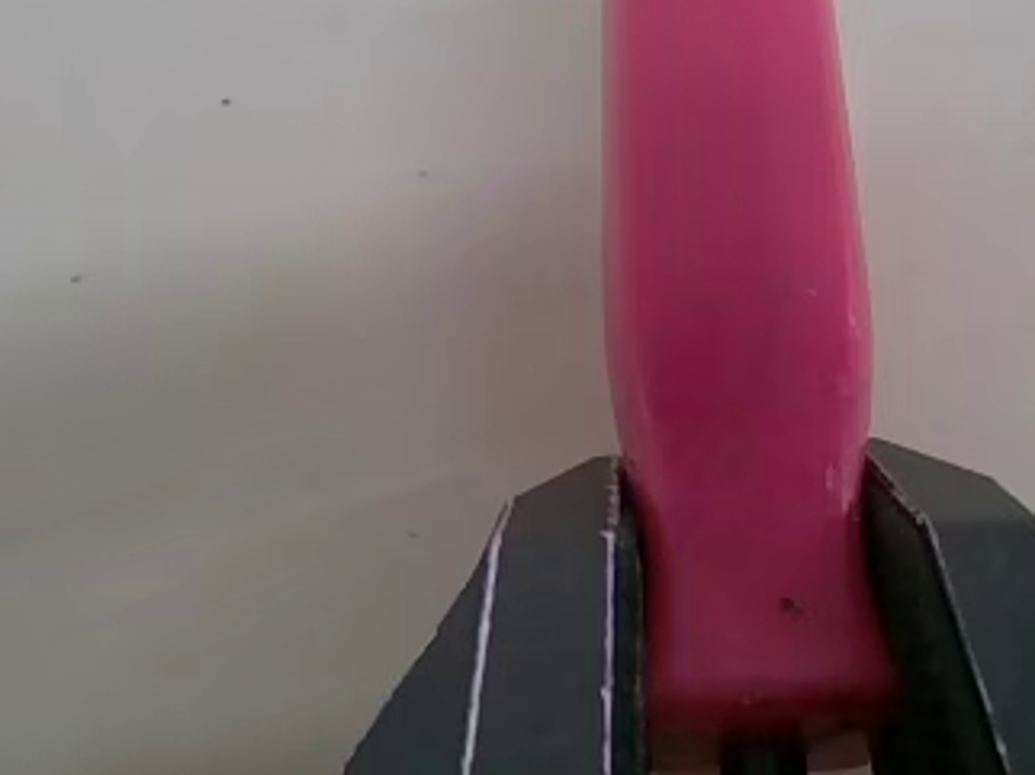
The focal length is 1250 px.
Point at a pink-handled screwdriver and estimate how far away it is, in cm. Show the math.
Position in the image: (731, 223)
Opposite edges: (641, 508), (859, 490)
Size in pixels = √((859 - 641)² + (508 - 490)²) = 219 px
Real size ≈ 1.5 cm
Depth = focal length × real size / size in pixels = 1250 × 1.5 / 219 = 8.6 cm
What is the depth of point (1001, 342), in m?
0.112
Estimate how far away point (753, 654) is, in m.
0.078
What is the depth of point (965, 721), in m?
0.066
